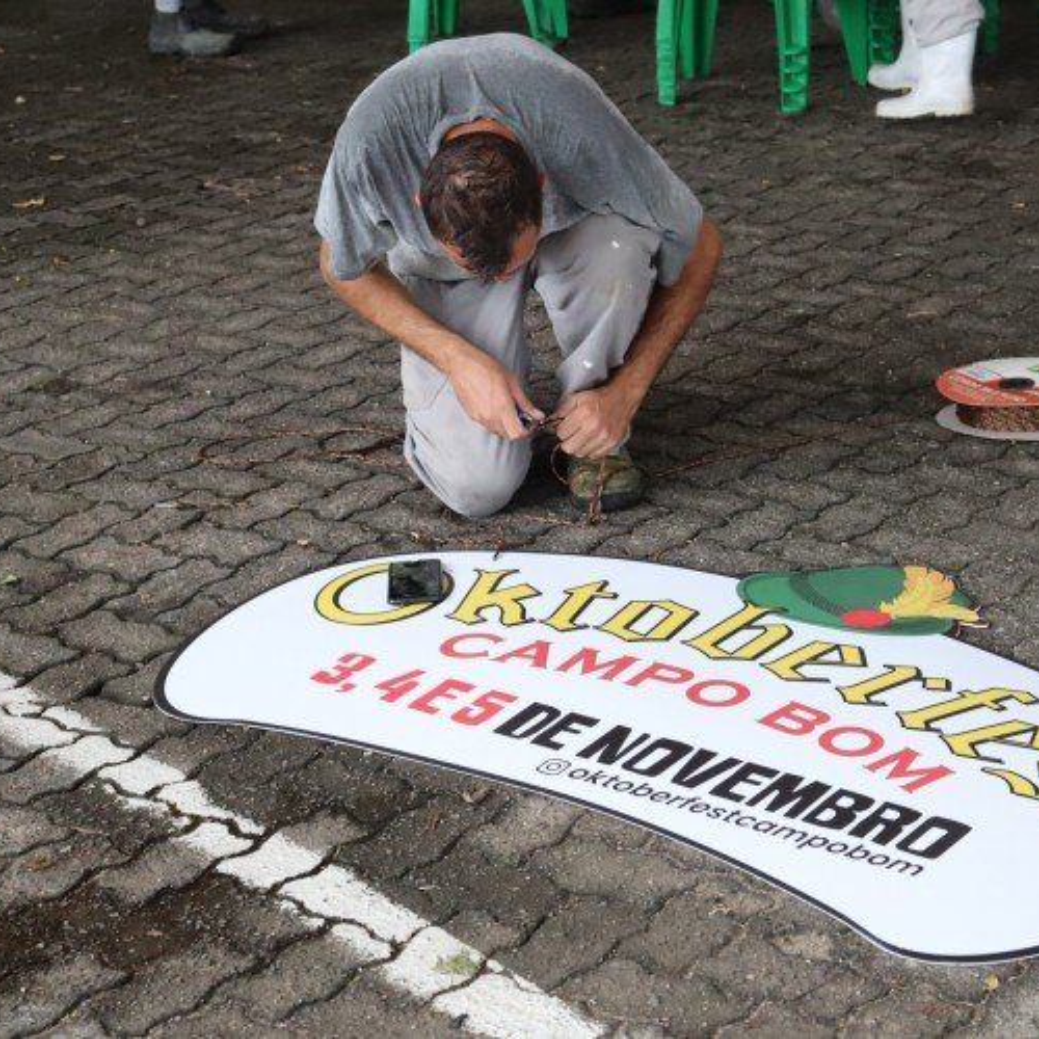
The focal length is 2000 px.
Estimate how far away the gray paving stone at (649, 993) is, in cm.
288.7
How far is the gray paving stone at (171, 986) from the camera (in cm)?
295.7
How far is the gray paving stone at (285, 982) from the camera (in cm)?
296.9
